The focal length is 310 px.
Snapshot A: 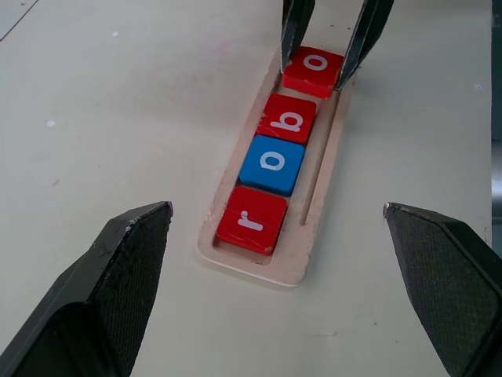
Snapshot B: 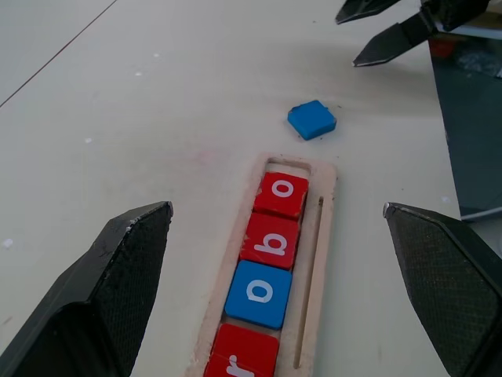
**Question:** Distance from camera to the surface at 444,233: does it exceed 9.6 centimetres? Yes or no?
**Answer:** No.

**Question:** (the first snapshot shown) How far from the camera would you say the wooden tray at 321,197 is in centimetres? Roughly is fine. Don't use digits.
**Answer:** Seventeen centimetres.

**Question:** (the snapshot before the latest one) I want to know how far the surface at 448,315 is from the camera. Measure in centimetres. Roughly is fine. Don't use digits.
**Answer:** Seven centimetres.

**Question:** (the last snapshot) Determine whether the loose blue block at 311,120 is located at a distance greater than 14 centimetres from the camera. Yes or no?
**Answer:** Yes.

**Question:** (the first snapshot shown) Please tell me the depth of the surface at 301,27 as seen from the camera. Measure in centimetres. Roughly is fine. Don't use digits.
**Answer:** Nineteen centimetres.

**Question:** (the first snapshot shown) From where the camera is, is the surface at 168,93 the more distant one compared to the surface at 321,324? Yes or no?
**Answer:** Yes.

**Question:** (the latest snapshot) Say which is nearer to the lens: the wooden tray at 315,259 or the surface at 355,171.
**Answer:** The wooden tray at 315,259.

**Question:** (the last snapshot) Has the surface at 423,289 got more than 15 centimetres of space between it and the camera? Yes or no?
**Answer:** No.

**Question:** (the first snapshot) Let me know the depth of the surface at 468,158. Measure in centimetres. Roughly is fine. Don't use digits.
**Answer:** Eighteen centimetres.

